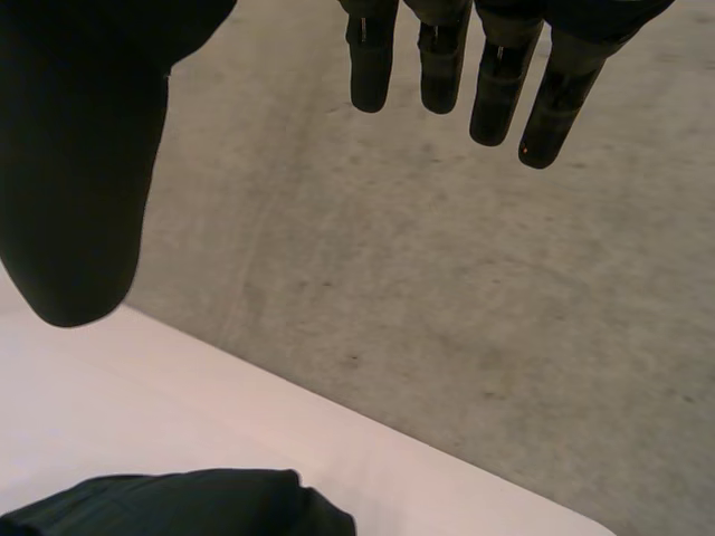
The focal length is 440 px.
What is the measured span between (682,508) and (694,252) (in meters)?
0.347

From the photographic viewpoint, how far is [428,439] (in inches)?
25.74

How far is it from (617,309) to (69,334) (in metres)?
0.749

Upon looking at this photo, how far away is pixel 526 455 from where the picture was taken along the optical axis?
0.627 m

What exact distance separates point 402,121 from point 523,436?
47.9 centimetres

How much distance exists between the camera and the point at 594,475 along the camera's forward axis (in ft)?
2.000

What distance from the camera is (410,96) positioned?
24.08 inches

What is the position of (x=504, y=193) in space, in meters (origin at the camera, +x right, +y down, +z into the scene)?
(0.205, -0.096, 0.598)

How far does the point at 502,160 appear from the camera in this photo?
0.594 m

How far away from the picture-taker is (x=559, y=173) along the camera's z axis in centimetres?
58.1

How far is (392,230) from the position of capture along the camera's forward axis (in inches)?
25.03

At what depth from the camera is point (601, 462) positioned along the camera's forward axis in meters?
0.606

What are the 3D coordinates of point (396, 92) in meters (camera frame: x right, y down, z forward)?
(0.059, -0.241, 0.615)

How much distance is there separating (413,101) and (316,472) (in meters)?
0.497

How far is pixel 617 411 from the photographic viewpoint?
0.595m

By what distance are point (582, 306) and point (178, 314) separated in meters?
0.613

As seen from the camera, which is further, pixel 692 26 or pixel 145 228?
pixel 145 228

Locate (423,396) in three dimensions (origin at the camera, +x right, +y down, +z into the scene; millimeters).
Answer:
(104, 196, 650)

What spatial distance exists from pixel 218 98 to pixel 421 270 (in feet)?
1.328

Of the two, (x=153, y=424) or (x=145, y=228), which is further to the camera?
(x=145, y=228)
